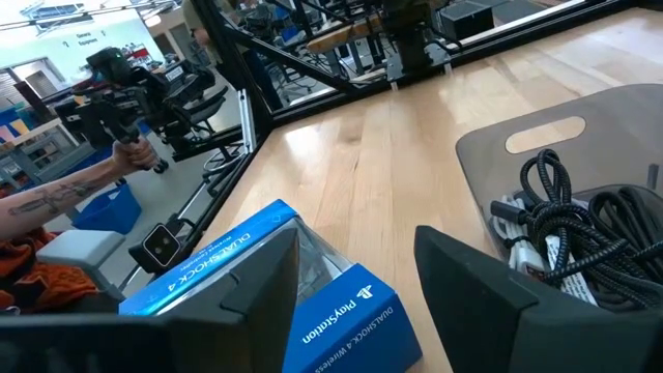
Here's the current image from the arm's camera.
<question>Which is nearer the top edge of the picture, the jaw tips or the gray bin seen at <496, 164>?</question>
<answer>the gray bin seen at <496, 164></answer>
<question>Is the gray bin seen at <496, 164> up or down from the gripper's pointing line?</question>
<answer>down</answer>
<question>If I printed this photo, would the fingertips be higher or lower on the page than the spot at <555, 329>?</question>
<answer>higher</answer>
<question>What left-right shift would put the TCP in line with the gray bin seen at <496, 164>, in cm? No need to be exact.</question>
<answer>right by 16 cm</answer>
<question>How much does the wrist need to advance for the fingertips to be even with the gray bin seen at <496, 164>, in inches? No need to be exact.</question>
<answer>about 10 in</answer>
